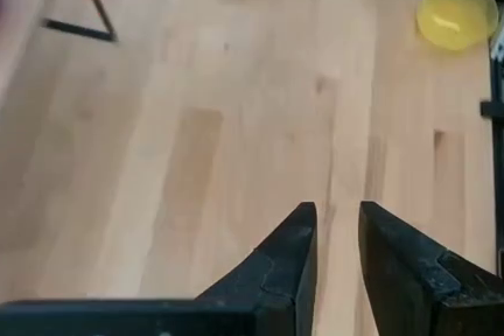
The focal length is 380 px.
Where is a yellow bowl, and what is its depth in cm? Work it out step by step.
Position in the image: (457, 12)
Endpoints: (422, 0), (497, 22)
Size in the image = sqrt((497 - 422)**2 + (22 - 0)**2) = 78 px
Real size ~ 11.9 cm
Depth = focal length * real size / size in the image = 380 * 11.9 / 78 = 58.0 cm
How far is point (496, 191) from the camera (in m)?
0.511
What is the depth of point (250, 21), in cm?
50.7
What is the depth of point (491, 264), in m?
0.480
